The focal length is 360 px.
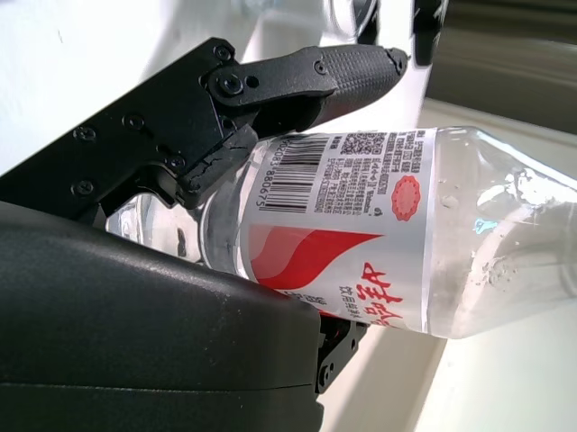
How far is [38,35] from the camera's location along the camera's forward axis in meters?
0.157

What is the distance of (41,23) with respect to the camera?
0.512 ft

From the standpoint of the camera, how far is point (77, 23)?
16.9 cm
